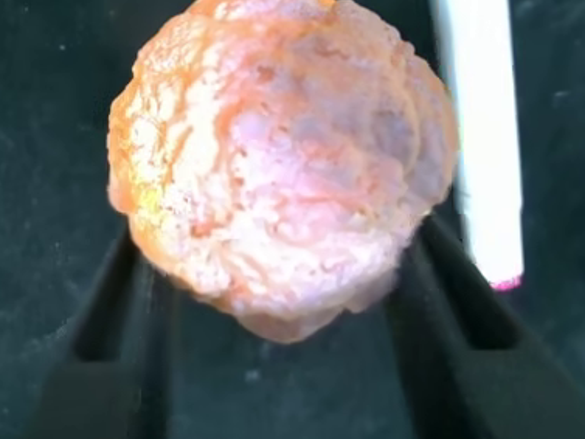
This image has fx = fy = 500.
What's the depth to the marker near x=474, y=96? [cm] Answer in JSON. -> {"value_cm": 14.5}
is the pink lumpy ball near x=283, y=151 further away than 3 centimetres from cam
Answer in JSON. -> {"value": true}
Estimate how far from the lens the spot at x=134, y=123 is. [cm] Answer in JSON. -> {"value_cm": 8.0}
